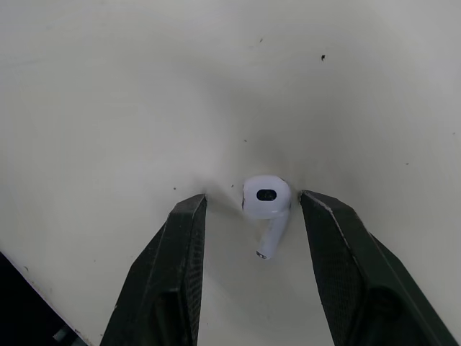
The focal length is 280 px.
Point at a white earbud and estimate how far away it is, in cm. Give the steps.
Pixel: (266, 192)
Edge pixels: (266, 175), (266, 259)
Size in the image = 259 - 175 = 84 px
Physical size ~ 3.2 cm
Distance = focal length * physical size / size in the image = 280 * 3.2 / 84 = 10.7 cm
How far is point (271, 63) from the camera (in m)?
0.088
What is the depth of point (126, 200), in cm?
10.5
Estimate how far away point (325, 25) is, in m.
0.084
